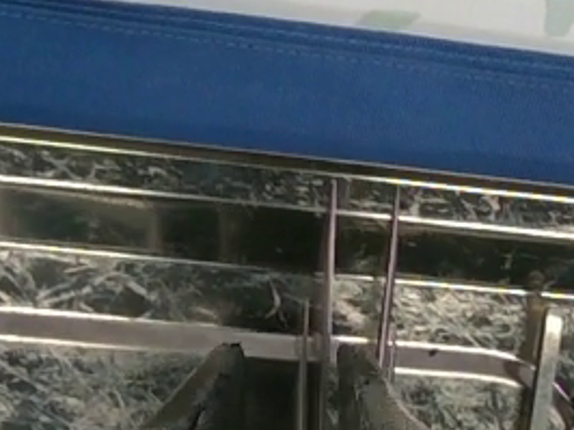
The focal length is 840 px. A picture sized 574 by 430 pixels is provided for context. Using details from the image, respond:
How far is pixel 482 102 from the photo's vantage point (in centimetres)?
16.2

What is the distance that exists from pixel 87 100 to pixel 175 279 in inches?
1.46

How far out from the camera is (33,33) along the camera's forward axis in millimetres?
156

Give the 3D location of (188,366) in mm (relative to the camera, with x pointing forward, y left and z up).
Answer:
(162, 19, -29)

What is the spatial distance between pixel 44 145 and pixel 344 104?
56 mm

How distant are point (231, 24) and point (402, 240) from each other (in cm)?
5.2

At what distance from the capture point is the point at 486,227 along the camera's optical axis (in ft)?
0.535

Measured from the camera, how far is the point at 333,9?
16.8 centimetres

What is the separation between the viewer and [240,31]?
0.159 m

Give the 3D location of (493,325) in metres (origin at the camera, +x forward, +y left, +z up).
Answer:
(0.166, -0.041, -0.022)

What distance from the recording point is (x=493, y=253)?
6.47 inches

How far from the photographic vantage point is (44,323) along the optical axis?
6.36 inches

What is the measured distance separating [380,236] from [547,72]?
0.152 ft

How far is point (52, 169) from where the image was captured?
15.9 centimetres

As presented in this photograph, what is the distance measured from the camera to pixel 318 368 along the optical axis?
0.534ft

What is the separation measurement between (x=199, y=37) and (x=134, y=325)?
0.182 feet

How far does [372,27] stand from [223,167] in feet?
0.138

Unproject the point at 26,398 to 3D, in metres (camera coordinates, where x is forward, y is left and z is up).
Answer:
(0.162, 0.049, -0.035)
